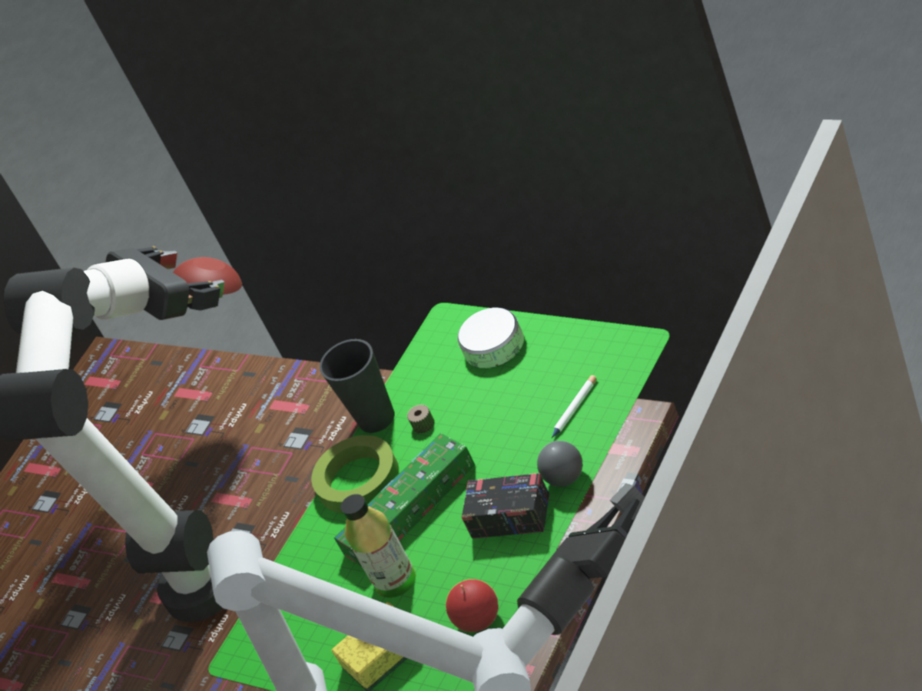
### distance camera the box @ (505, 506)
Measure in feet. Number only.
8.1

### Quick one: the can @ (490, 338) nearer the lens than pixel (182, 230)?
Yes

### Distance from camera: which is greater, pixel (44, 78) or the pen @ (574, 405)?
pixel (44, 78)

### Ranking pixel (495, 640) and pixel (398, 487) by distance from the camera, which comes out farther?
pixel (398, 487)

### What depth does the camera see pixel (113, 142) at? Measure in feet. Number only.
17.0

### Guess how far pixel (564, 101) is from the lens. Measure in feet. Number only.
8.9

